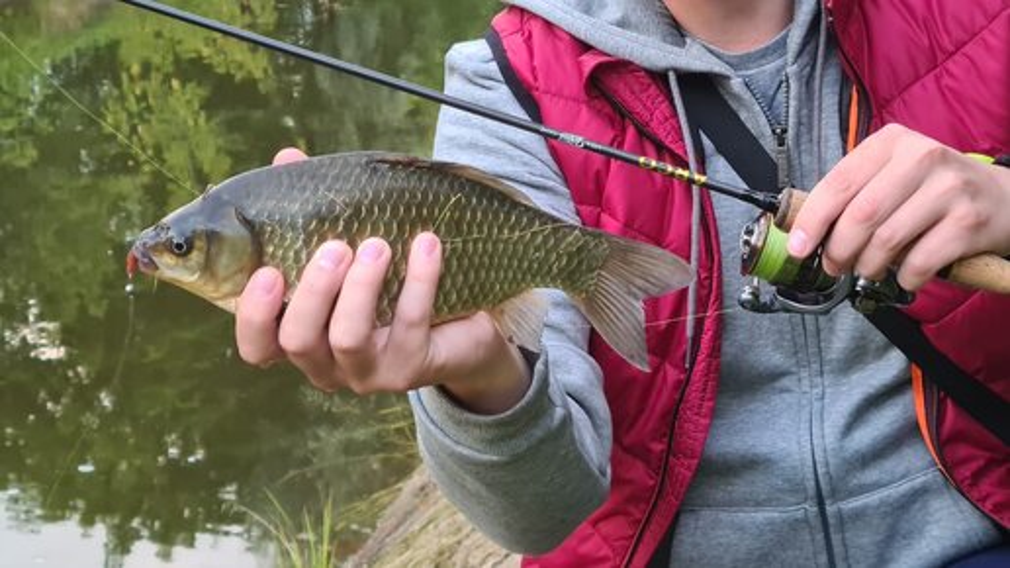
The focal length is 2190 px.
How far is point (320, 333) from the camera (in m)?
1.168
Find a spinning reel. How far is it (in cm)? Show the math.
Pixel: (803, 279)
Endpoints: (740, 259), (911, 302)
Size in the image = sqrt((911 - 740)^2 + (302 - 259)^2) = 176 px
Actual size ≈ 10.0 cm
Distance = focal length * actual size / size in the image = 2190 * 10.0 / 176 = 124.4 cm
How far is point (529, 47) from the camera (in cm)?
147.8
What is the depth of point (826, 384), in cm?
141.7
